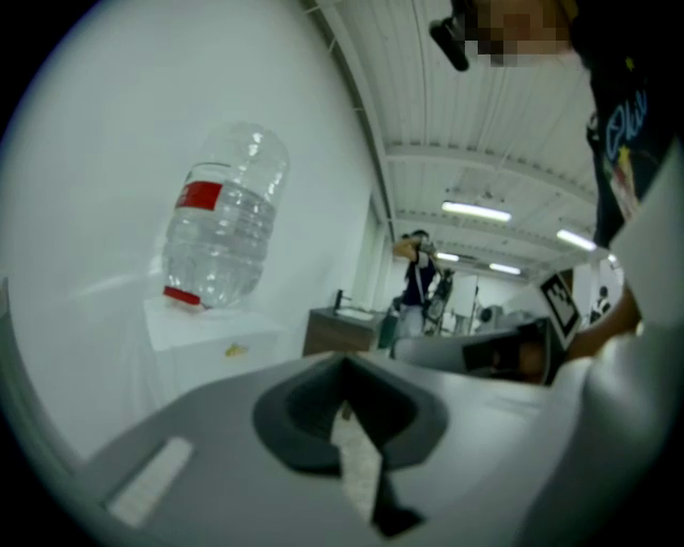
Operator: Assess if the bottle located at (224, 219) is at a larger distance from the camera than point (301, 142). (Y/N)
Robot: N
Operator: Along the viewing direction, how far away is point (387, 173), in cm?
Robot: 209 centimeters
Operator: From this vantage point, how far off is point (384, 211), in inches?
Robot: 124 inches
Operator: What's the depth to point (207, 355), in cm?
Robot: 21 centimeters
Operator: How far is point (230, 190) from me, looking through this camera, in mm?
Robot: 256 millimeters
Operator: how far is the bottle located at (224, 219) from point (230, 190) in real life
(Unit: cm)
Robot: 6 centimeters
